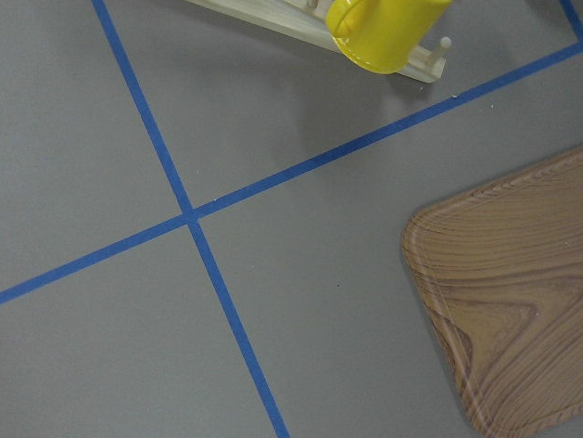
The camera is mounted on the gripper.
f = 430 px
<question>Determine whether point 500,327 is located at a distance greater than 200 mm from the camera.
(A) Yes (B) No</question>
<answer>A</answer>
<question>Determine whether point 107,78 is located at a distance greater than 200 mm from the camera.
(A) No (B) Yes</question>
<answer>B</answer>
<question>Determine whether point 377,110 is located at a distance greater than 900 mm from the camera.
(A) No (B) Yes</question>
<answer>A</answer>
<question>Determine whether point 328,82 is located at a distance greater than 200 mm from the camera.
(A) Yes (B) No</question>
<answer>A</answer>
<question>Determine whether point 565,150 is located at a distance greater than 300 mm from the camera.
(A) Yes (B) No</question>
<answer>A</answer>
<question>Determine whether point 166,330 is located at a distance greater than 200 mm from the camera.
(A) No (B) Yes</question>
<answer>B</answer>
